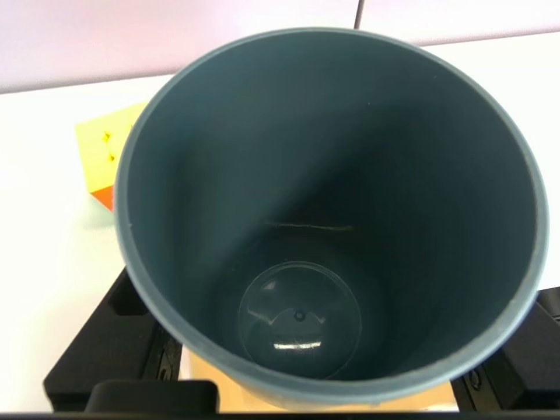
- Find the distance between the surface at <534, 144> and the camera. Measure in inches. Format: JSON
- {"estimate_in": 12}
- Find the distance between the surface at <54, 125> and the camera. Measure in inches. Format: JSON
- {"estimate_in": 13}
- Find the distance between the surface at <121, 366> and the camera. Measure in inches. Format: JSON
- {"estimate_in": 3}
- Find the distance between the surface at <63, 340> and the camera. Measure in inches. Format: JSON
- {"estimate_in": 10}
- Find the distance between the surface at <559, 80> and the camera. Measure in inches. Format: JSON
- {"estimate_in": 13}
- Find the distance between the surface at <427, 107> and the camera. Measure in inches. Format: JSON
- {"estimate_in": 4}
